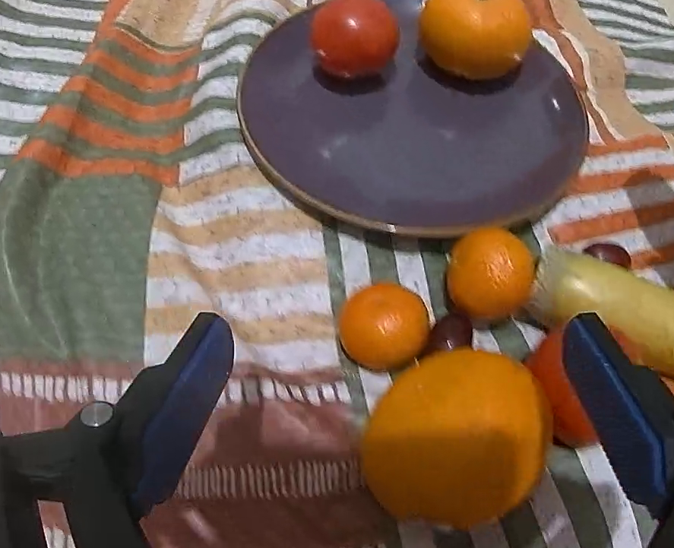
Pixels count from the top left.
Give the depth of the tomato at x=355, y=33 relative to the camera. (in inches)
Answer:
Maybe 8.5 in.
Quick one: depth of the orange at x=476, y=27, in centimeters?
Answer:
About 21.4 cm from the camera.
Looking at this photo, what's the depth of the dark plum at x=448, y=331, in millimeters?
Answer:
174 mm, roughly.
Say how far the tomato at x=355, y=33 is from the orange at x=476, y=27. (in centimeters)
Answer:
My estimate is 6.6 cm.
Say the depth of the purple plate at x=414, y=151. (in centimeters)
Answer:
22.7 cm.
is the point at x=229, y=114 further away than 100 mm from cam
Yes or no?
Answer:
yes
